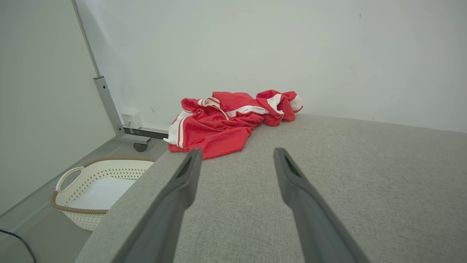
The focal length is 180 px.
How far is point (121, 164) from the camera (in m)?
0.685
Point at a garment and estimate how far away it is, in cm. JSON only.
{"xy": [217, 119], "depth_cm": 33.6}
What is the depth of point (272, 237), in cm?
18.6
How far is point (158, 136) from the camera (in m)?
1.046
